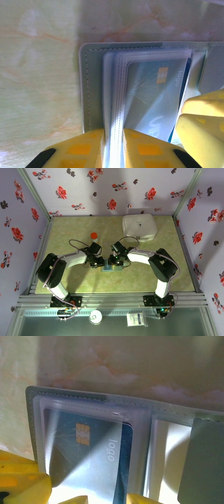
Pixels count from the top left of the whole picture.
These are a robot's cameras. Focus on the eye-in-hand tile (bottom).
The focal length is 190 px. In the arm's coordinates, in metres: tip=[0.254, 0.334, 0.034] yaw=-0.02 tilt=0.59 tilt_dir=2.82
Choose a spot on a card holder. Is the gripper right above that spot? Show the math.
Card holder: pixel (218, 459)
Going straight down, the gripper lands at: (113, 496)
Error right in the picture ≈ 0.044 m
Error up in the picture ≈ 0.028 m
Picture right, in the arm's axes = (cos(yaw), sin(yaw)) = (cos(-0.02), sin(-0.02)) = (1.000, -0.020)
Picture up, in the arm's axes = (-sin(yaw), cos(yaw)) = (0.020, 1.000)
Move = error right × picture right + error up × picture up = 0.044 × (1.000, -0.020) + 0.028 × (0.020, 1.000) = (0.045, 0.027) m
Target = tip + move = (0.254, 0.334) + (0.045, 0.027) = (0.299, 0.361) m
Distance to move = √(0.045² + 0.027²) = 0.052 m
Lined up (within 0.02 m)? 0.052 ≥ 0.02, so no
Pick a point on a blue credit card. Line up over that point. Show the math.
Blue credit card: pixel (88, 459)
Going straight down, the gripper lands at: (113, 496)
Error right in the picture ≈ -0.014 m
Error up in the picture ≈ 0.018 m
Picture right, in the arm's axes = (cos(yaw), sin(yaw)) = (cos(-0.02), sin(-0.02)) = (1.000, -0.020)
Picture up, in the arm's axes = (-sin(yaw), cos(yaw)) = (0.020, 1.000)
Move = error right × picture right + error up × picture up = -0.014 × (1.000, -0.020) + 0.018 × (0.020, 1.000) = (-0.014, 0.018) m
Target = tip + move = (0.254, 0.334) + (-0.014, 0.018) = (0.240, 0.352) m
Distance to move = √((-0.014)² + 0.018²) = 0.023 m
Already lined up (within 0.02 m)? 0.023 ≥ 0.02, so no
